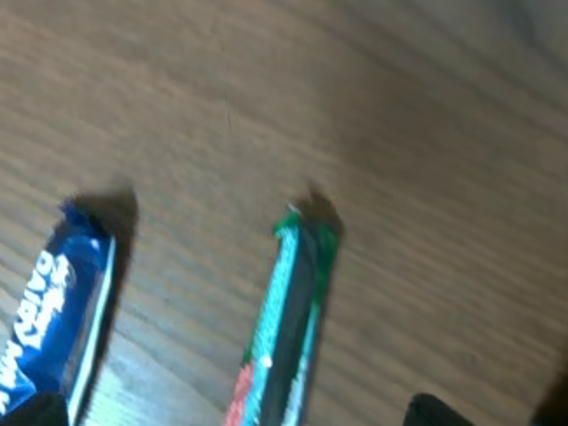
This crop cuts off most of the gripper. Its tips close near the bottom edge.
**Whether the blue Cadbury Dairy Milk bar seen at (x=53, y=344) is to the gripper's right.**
Nope.

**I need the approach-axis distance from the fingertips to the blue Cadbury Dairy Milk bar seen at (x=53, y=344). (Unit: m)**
Approx. 0.127 m.

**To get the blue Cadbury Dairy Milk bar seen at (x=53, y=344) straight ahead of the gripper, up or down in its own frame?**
Down.

